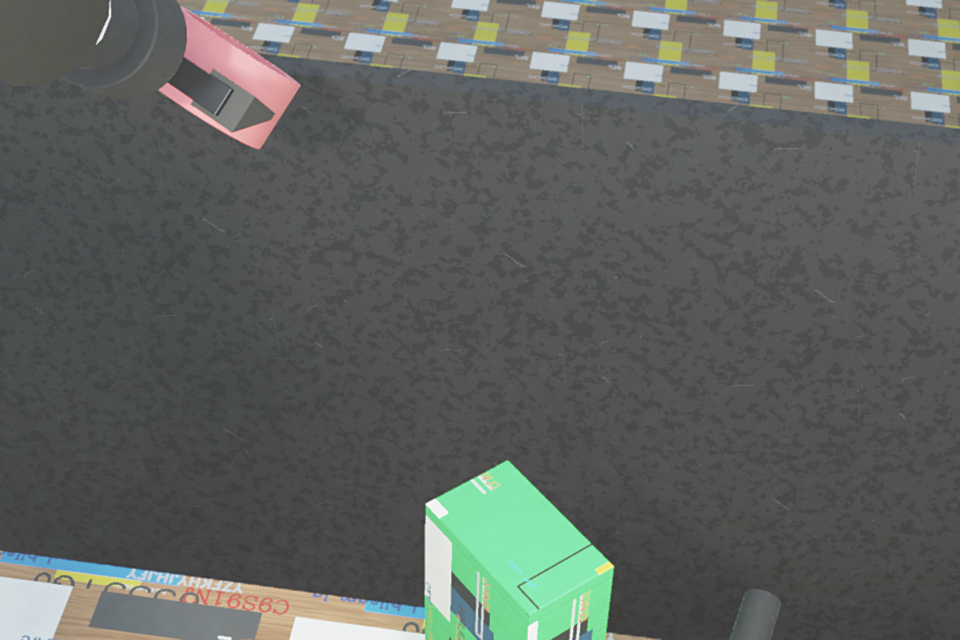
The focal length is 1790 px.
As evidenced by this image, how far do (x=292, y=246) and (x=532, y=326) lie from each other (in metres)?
0.20

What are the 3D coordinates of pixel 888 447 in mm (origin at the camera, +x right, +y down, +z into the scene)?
(325, 101, 1424)

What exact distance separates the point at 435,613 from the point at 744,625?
198 millimetres

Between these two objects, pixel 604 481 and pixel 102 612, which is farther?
pixel 604 481

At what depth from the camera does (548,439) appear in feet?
4.84

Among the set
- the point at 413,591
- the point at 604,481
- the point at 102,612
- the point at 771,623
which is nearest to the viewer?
the point at 771,623

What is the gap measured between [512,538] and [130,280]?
20.22 inches

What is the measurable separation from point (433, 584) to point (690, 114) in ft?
1.25

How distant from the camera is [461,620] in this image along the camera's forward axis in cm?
108.0

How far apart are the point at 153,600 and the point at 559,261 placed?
39.0 centimetres

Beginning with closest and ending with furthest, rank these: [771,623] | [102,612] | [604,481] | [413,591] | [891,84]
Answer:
[771,623] → [102,612] → [604,481] → [413,591] → [891,84]

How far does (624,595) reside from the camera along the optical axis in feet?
5.24

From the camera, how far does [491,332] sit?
1404mm

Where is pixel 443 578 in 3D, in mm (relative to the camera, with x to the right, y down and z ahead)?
(-22, 156, 1077)

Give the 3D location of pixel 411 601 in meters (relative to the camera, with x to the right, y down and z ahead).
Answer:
(-0.063, 0.259, 1.647)

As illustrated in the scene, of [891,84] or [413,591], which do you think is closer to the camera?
[413,591]

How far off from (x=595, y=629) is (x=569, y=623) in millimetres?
30

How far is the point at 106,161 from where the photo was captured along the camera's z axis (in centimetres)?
134.3

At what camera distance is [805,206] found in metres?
1.27

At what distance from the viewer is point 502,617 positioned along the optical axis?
1.03 meters

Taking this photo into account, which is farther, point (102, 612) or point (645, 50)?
point (645, 50)

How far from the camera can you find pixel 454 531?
1.04m

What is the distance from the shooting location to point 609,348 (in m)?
1.40
